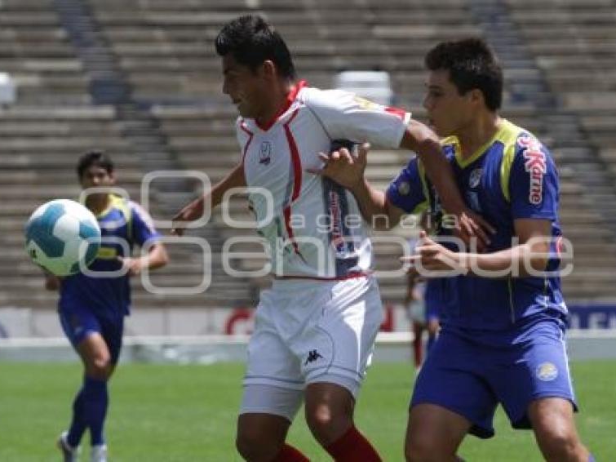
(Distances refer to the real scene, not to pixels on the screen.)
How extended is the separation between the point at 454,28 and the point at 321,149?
5968 centimetres

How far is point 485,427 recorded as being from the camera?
13726 mm

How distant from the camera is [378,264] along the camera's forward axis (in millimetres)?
62812

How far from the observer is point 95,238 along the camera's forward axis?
1906 cm

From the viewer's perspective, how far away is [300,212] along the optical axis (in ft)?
48.7

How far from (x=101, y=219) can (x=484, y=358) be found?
1134cm

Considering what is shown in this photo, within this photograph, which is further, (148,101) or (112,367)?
(148,101)

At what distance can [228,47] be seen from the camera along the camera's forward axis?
14.7m

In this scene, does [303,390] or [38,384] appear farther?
[38,384]

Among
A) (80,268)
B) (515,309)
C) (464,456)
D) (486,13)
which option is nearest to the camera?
(515,309)

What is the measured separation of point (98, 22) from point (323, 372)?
58819 mm

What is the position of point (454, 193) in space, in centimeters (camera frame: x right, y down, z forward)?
(60, -16, 1346)

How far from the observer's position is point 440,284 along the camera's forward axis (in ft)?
46.2

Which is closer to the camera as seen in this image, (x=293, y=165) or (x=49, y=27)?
(x=293, y=165)

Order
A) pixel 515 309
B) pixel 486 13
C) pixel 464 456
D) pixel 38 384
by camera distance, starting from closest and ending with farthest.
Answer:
pixel 515 309, pixel 464 456, pixel 38 384, pixel 486 13

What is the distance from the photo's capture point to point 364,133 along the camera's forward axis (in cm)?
1472

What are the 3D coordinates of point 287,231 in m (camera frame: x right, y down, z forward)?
(-0.09, 0.00, 14.88)

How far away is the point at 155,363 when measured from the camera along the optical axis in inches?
2047

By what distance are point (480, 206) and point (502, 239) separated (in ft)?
0.55

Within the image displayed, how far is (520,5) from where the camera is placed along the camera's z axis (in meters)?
76.3

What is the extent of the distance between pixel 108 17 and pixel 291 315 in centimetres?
5857

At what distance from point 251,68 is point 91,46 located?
189 feet

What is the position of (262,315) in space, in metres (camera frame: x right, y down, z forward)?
(-0.21, 0.39, 15.05)
